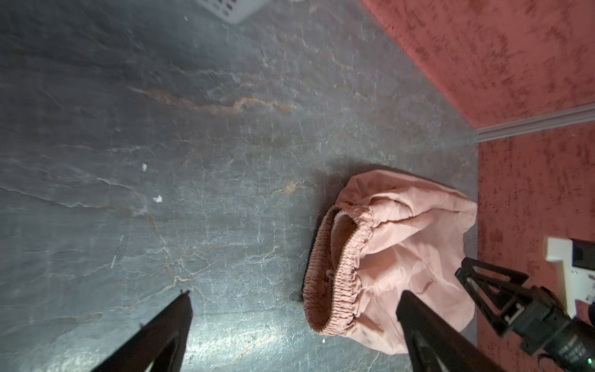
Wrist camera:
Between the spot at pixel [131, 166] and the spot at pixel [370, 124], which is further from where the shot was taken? The farther one is the spot at pixel [370, 124].
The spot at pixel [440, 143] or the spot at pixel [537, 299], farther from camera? The spot at pixel [440, 143].
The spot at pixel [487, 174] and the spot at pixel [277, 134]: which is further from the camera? The spot at pixel [487, 174], it's more distant.
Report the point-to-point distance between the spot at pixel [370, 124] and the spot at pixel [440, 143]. Around 29.0cm.
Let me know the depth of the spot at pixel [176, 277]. I'd estimate 19.8cm.
